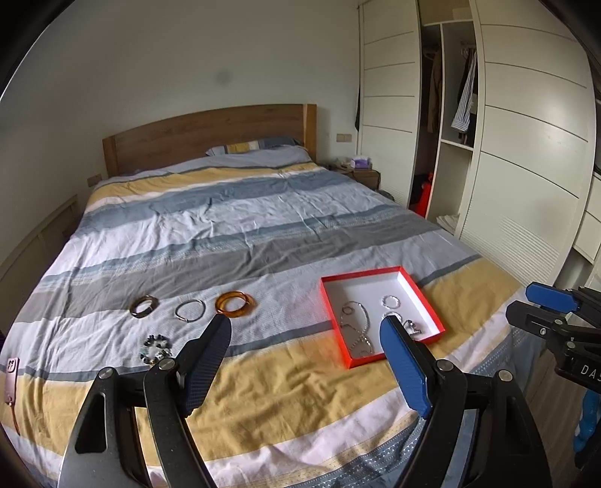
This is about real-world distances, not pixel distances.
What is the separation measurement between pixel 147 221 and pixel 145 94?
1.312 m

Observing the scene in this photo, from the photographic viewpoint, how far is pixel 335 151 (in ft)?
6.823

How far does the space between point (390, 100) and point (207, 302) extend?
1.971 metres

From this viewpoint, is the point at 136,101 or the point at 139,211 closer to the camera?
the point at 139,211

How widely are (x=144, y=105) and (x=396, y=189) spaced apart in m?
2.227

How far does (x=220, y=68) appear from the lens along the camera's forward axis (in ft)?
4.303

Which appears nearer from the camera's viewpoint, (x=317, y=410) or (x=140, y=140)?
(x=317, y=410)

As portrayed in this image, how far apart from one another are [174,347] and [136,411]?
0.159 m

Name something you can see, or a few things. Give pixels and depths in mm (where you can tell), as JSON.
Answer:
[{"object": "dark brown bangle", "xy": [144, 306]}, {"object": "wooden headboard", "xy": [210, 135], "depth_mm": 1547}, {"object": "shallow red tray", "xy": [420, 296], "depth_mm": 454}, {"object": "beaded bracelet", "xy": [156, 349]}, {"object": "pink phone", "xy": [11, 378]}, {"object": "thin silver bangle", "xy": [189, 310]}]

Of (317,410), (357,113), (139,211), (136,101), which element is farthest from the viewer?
(357,113)

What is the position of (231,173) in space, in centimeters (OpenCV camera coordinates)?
(-47.5, -52.5, 136.7)

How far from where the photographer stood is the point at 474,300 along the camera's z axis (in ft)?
1.500

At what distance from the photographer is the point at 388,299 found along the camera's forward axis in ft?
1.611

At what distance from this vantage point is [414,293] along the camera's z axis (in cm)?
47.5

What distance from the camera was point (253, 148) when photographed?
5.392ft

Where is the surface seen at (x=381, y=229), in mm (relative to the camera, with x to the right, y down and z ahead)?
(262, -93, 773)

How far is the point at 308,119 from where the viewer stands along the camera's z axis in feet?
5.750

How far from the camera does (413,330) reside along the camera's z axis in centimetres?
41.6
